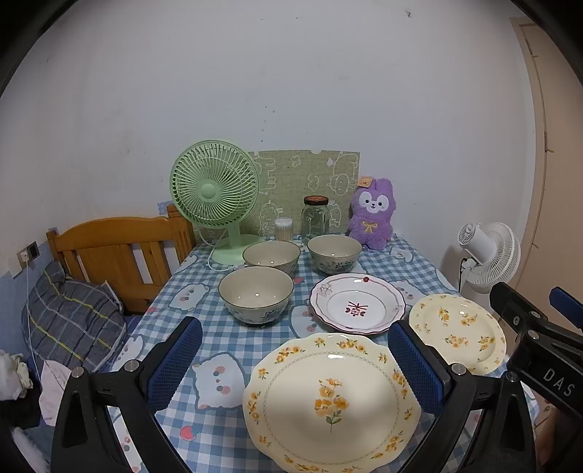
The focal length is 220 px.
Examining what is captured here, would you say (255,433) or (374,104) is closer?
(255,433)

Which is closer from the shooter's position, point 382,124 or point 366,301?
point 366,301

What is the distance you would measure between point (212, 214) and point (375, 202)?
451mm

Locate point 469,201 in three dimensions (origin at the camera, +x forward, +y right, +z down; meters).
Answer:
(0.710, 0.734, -0.222)

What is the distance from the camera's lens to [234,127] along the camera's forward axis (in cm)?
58.4

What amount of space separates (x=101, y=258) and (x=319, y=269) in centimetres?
93.5

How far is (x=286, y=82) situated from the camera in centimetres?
52.7

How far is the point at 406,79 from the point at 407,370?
836mm

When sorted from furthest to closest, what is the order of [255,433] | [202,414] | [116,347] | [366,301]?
[116,347] > [366,301] > [202,414] > [255,433]

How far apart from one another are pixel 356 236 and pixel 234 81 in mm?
614

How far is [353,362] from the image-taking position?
0.289 metres

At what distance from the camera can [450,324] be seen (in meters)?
0.338

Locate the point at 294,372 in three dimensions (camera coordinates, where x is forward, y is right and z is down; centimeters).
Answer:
(27.9, 0.1, 16.3)

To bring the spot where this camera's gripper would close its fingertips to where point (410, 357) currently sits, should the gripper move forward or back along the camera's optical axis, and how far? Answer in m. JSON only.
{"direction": "back", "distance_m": 0.049}

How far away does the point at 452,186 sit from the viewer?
68.3 centimetres

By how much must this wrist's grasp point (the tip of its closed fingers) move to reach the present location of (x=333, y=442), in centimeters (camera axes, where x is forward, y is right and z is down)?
(5.5, 4.5, 18.1)

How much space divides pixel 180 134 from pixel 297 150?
383 millimetres

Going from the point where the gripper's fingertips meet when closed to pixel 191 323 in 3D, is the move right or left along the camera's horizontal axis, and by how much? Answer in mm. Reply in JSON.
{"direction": "left", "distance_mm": 50}

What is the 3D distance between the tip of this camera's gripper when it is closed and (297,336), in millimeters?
250

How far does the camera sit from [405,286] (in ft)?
1.553

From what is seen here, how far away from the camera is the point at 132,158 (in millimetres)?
582

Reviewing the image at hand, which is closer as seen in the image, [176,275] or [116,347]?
[176,275]

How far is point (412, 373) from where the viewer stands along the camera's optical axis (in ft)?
0.257

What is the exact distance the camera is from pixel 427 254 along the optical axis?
809 millimetres

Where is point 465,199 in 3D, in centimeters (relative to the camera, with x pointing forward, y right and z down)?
(70.7, 70.5, -22.7)

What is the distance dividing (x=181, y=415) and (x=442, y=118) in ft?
3.440

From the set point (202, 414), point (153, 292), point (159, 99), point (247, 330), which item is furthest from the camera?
point (153, 292)
